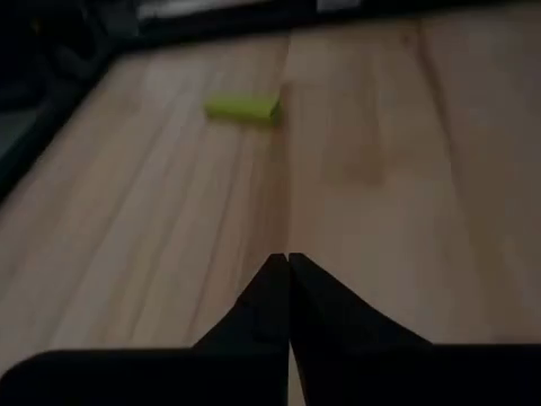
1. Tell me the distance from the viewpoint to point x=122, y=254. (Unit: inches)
Approximately 10 in.
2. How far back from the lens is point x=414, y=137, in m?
Approximately 0.29 m.
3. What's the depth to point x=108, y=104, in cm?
Approximately 42 cm.
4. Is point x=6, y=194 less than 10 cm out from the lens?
No.
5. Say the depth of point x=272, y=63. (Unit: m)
Approximately 0.41 m.
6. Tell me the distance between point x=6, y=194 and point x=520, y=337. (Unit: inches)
Approximately 16 in.
